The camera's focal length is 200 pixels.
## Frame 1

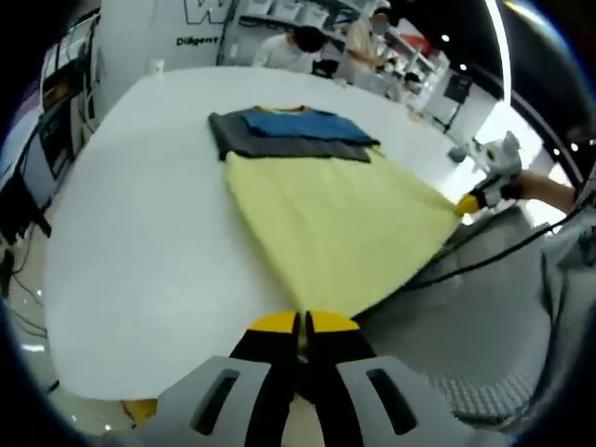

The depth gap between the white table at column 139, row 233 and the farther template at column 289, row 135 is 17.2 centimetres.
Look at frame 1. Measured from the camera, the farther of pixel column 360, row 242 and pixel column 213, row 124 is pixel column 213, row 124.
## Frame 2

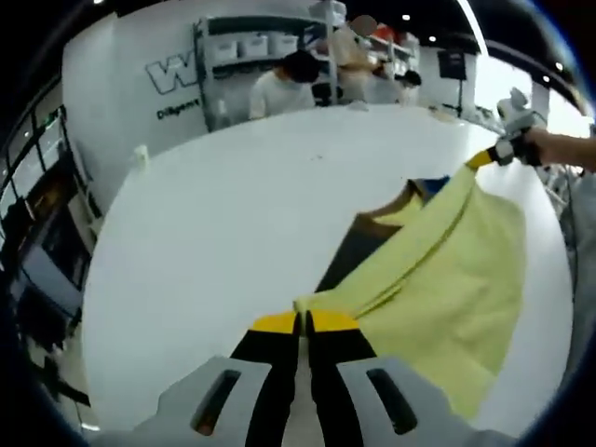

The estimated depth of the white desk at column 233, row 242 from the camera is 21.5 centimetres.
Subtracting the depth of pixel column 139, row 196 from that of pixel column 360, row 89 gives 87.0 centimetres.
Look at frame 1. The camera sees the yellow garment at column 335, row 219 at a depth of 22.1 centimetres.
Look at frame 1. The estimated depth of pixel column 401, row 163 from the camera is 44.6 centimetres.
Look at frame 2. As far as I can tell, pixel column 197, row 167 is 40.8 centimetres from the camera.
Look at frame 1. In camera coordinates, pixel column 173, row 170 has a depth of 22.0 centimetres.
